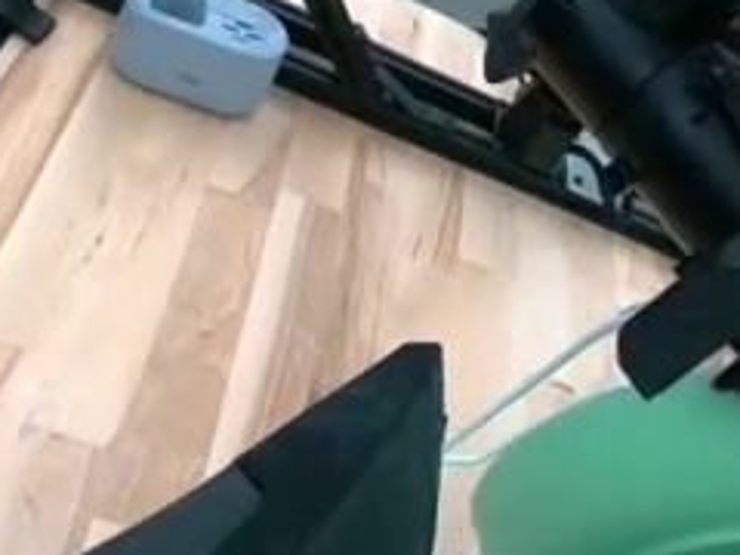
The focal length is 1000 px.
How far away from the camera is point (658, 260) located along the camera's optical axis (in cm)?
79.2

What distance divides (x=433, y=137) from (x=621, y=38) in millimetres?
435

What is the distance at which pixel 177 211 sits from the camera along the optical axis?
0.613 m

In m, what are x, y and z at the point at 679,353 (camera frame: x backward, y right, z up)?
(-0.264, 0.085, -0.021)

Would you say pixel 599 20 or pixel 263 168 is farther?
pixel 263 168

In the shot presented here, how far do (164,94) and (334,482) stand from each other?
62.1 cm

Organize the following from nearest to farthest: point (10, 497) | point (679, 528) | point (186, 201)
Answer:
point (679, 528) → point (10, 497) → point (186, 201)

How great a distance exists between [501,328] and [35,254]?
0.952 feet

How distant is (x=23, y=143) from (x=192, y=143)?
10.2 cm

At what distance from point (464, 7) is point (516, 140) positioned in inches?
69.37

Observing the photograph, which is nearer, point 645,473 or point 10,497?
point 645,473

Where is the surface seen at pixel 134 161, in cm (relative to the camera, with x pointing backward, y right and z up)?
(-62.3, -13.9, 7.1)

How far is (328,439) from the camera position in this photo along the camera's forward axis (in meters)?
0.080

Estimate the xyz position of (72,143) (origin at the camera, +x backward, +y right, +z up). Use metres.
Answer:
(-0.611, -0.172, 0.080)

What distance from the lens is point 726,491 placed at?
29.2cm

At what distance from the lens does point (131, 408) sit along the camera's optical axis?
52.4cm

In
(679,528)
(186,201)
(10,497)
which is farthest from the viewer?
(186,201)

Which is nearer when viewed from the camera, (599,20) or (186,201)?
(599,20)

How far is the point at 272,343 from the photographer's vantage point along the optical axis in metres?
0.583

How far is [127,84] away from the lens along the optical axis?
66.1cm

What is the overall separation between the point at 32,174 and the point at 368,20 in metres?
0.335

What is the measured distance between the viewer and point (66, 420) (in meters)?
0.506

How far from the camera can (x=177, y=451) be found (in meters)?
0.519
